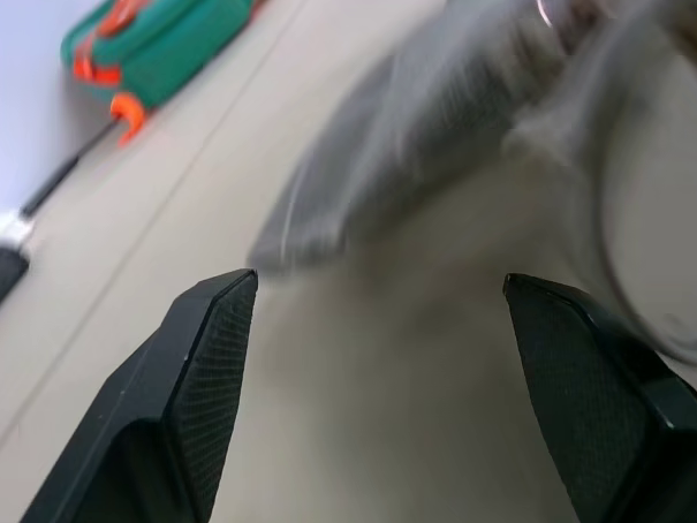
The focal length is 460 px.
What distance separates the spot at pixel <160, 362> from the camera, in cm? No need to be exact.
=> About 6 centimeters from the camera.
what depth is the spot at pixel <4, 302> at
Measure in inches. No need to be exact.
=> Estimated at 15 inches.
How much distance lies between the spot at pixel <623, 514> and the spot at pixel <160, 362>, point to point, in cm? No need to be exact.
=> Roughly 7 centimeters.
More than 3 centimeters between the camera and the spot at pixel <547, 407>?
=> Yes
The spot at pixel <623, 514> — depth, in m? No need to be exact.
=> That's 0.06 meters.
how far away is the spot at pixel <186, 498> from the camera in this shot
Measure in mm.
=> Roughly 64 millimeters from the viewpoint.
